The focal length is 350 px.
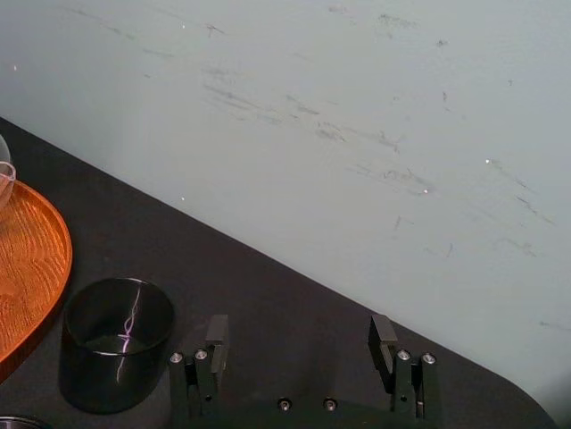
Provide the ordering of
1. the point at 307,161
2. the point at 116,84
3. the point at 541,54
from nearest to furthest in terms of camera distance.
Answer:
the point at 541,54 → the point at 307,161 → the point at 116,84

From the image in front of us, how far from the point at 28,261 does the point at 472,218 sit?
1.363 feet

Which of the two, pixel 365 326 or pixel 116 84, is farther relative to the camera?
pixel 116 84

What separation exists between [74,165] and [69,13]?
0.18 metres

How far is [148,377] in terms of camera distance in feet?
0.74

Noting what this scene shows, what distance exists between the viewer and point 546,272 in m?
0.34

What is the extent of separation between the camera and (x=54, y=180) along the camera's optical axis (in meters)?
0.42

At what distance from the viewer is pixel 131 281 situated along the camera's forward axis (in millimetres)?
255

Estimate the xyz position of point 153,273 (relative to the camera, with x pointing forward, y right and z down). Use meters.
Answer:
(0.349, -0.133, 0.054)

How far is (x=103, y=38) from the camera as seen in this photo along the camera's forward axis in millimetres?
415

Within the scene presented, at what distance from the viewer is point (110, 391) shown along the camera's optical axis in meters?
0.21

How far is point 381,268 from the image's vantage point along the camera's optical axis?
0.40m

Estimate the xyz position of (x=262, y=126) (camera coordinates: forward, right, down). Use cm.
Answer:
(38.8, -2.7, -10.3)

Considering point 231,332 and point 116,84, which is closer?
point 231,332

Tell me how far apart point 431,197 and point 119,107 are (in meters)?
0.39

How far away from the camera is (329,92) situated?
35.5cm

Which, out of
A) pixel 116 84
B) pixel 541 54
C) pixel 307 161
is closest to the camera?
pixel 541 54

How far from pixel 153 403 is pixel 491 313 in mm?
342

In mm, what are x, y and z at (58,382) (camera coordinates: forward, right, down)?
(229, -151, 107)

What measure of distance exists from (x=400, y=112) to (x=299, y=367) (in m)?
0.26

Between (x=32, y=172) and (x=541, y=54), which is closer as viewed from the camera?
(x=541, y=54)

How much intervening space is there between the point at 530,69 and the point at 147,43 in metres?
0.39

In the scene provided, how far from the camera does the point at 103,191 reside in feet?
1.45
